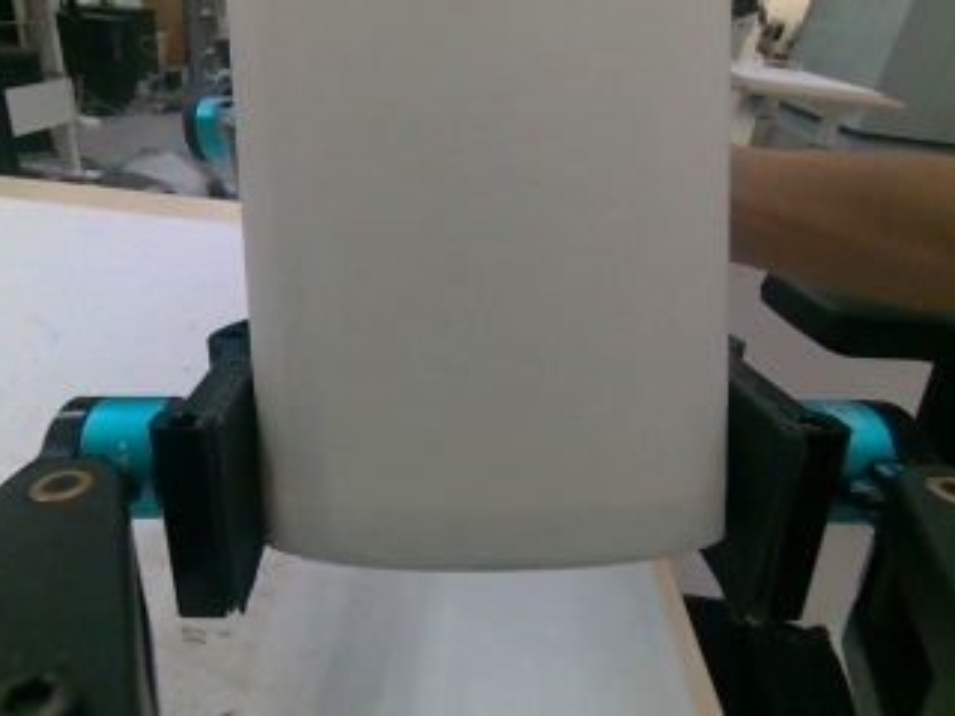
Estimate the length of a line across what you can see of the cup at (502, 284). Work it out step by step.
Actual span ≈ 5.7 cm
Edges: (249, 284), (726, 284)
Span in the image = 726 - 249 = 477 px
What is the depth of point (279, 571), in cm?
23.6
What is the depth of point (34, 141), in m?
2.51
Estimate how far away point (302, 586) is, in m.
0.23
